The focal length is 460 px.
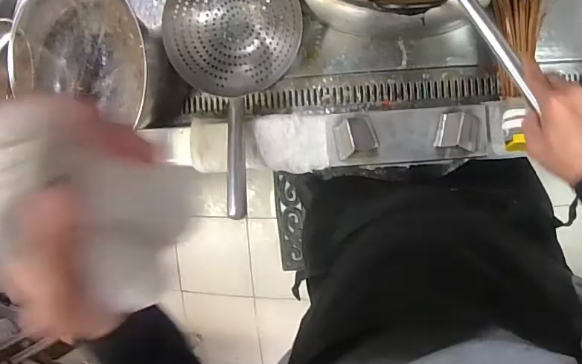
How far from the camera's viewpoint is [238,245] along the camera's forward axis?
1.679 m

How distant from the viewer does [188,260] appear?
69.31 inches

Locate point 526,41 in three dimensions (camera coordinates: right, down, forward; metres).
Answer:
(0.361, -0.211, 0.614)

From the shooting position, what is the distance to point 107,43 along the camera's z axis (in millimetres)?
664

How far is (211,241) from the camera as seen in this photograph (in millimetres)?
1706

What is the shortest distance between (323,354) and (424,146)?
460 mm

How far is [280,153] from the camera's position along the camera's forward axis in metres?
0.765

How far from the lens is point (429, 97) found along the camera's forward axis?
763mm

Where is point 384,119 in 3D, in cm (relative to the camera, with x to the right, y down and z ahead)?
(14.6, -9.7, 70.6)

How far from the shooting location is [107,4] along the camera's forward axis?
631mm

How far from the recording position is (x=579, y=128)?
1.144ft

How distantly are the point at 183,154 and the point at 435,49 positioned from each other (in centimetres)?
51.9

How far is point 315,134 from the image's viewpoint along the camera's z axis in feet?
2.423

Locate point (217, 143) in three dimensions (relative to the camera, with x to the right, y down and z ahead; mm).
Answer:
(-127, -64, 780)
